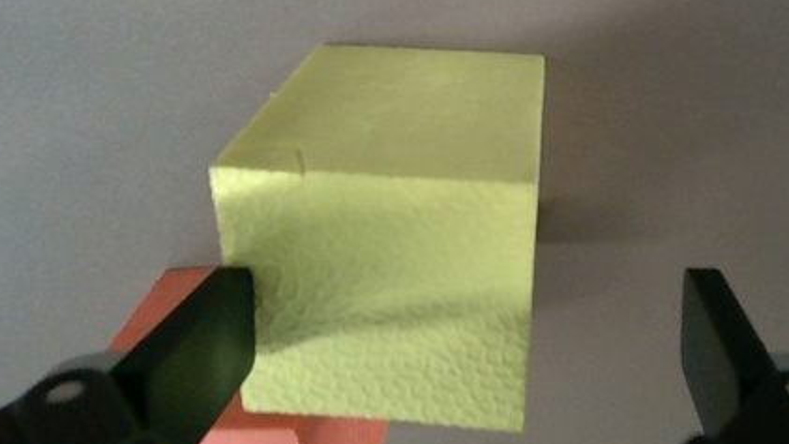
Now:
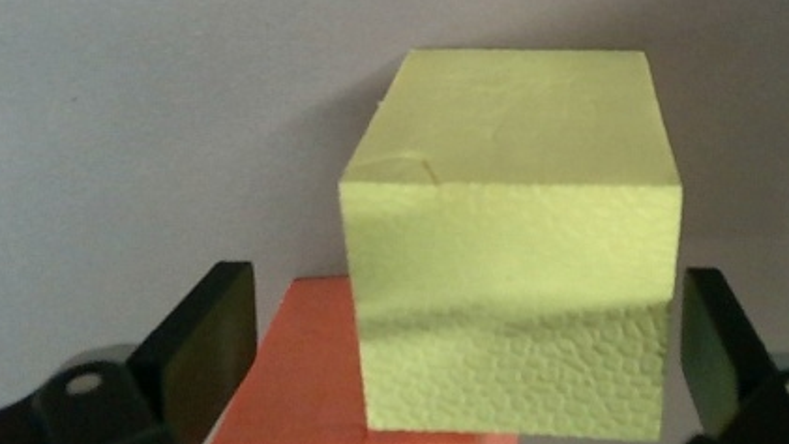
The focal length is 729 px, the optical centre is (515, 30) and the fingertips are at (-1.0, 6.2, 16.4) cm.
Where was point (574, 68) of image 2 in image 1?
[471, 68]
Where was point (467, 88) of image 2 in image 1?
[361, 84]
